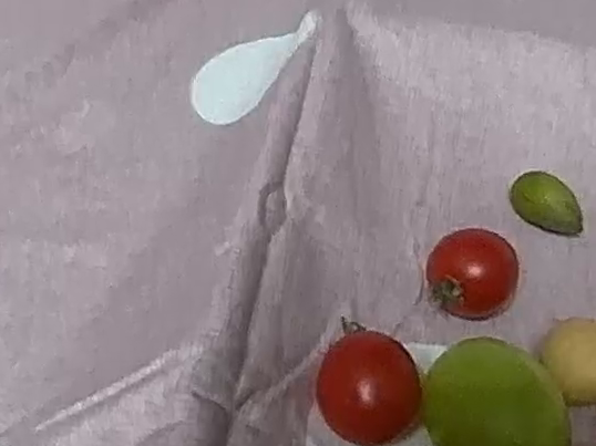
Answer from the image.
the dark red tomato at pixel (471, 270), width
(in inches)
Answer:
Approximately 1.2 in
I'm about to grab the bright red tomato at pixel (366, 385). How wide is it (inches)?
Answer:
Approximately 1.1 in
